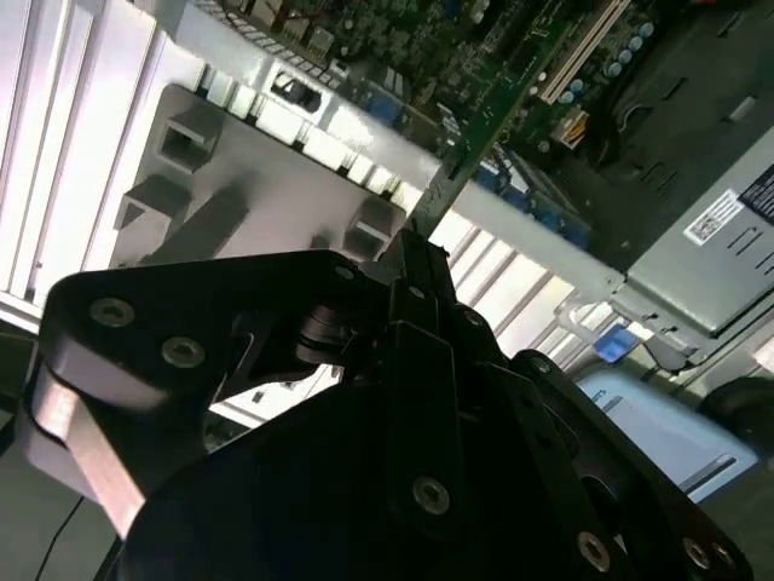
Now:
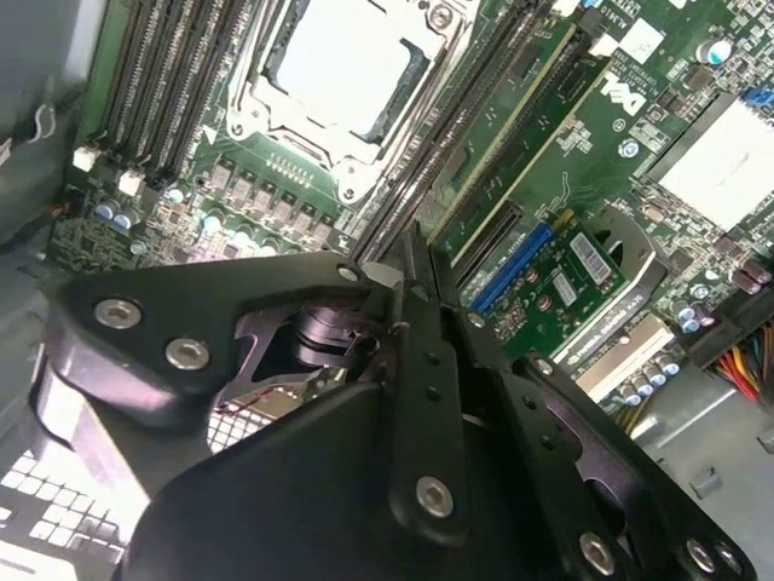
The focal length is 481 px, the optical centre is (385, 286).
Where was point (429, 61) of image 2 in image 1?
out of view
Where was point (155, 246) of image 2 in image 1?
out of view
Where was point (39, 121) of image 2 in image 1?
out of view
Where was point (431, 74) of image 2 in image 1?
out of view
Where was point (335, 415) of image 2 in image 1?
on the gripper
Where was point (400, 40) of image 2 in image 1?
out of view
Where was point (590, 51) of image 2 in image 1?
out of view
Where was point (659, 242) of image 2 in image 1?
out of view
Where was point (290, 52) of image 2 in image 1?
out of view
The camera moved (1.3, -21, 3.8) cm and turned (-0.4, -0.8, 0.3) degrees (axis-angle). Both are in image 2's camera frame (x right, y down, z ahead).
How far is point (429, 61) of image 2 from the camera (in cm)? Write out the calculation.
Match in image 1: out of view, so can't triangulate
Estimated depth: about 18.8 cm
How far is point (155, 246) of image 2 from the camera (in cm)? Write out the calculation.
Match in image 1: out of view, so can't triangulate
Estimated depth: about 24.2 cm
